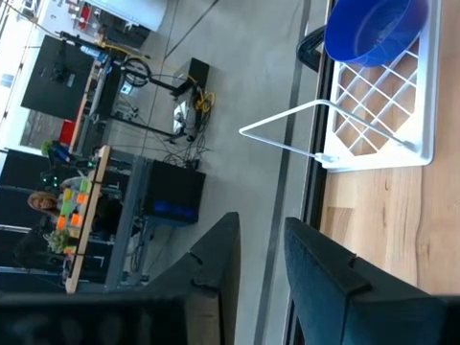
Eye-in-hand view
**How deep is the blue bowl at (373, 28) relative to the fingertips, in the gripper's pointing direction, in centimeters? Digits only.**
33.9

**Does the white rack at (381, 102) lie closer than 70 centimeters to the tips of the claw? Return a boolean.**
True

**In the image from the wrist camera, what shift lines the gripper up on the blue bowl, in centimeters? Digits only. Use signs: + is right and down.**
16.6, -9.8

